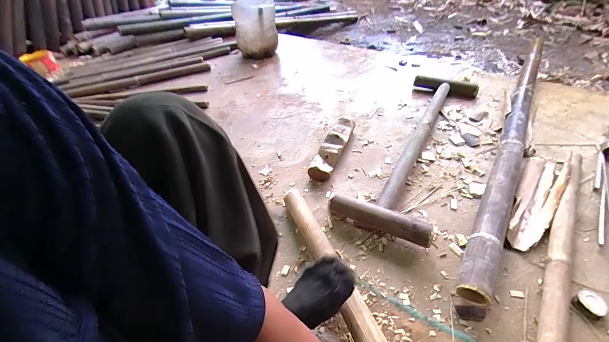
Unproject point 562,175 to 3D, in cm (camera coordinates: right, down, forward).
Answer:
(70.3, 1.1, 76.6)

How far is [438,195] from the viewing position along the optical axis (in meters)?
0.79

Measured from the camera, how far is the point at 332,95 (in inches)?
47.92

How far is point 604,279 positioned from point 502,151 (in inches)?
14.34

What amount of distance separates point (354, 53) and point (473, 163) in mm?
940

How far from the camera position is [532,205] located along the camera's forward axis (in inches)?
28.49

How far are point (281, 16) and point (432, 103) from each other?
1.39 meters

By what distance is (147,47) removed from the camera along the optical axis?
1.60 meters

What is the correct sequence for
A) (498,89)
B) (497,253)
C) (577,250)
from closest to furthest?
(497,253), (577,250), (498,89)

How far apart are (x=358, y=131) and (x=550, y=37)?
1818mm

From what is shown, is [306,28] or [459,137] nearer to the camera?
[459,137]

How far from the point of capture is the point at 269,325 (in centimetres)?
26.4

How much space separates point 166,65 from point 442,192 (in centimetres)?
148.4

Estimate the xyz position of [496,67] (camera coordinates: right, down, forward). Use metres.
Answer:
(1.186, -0.641, 1.739)

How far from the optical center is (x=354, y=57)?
1487 millimetres

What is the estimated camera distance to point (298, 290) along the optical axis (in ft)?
1.67

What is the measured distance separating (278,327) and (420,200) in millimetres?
616

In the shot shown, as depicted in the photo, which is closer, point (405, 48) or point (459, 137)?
point (459, 137)

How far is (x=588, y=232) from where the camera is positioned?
66.5 cm

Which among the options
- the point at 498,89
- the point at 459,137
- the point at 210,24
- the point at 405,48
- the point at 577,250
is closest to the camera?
the point at 577,250

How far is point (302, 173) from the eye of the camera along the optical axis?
90.0 centimetres

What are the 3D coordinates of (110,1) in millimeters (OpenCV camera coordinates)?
(-1377, -1206, 1999)
